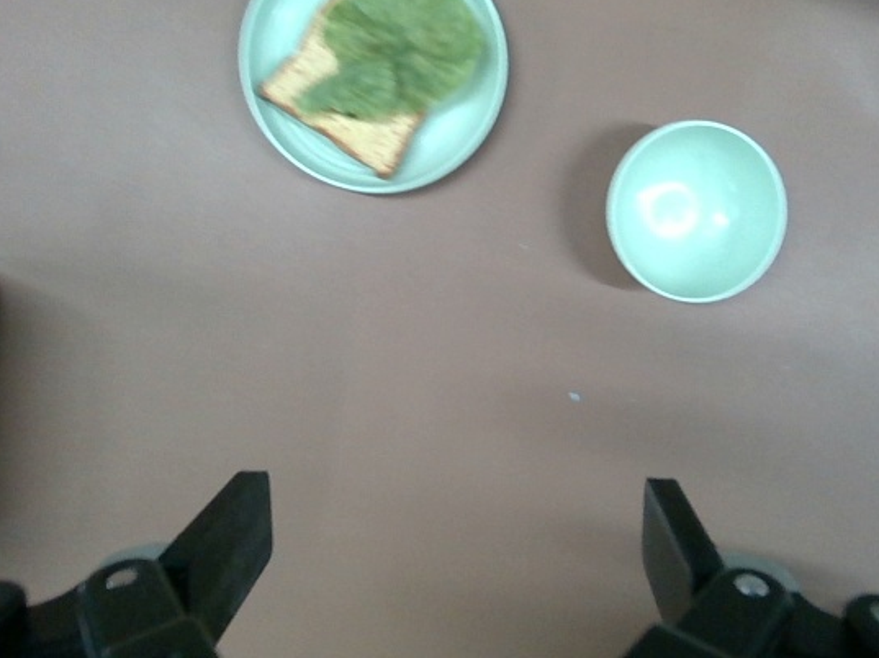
(1) For a straight-on approach to the pale green bowl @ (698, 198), what lateral and vertical repositioning does the gripper need first? Use a full sentence.
Solution: Move the gripper 170 mm to the right and 90 mm up.
(2) I need the approach-axis distance from the fingertips to the pale green bowl. Tell me briefly.
Solution: I'd say 354 mm.
